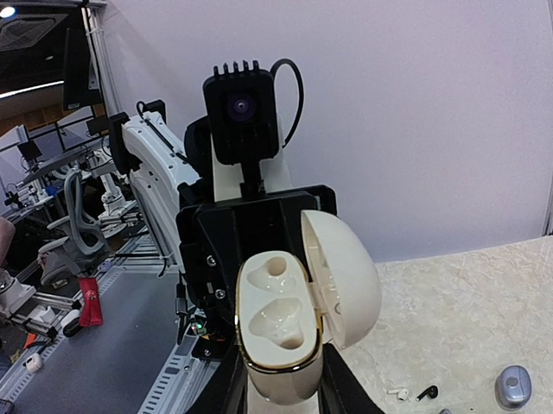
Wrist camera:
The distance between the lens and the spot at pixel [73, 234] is 1.645 m.
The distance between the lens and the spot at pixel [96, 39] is 0.533 m.
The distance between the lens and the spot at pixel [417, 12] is 0.414 m.
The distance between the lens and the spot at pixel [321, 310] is 0.079 m.
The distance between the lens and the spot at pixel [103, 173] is 0.790 m.
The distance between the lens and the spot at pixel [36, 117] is 3.482 m.
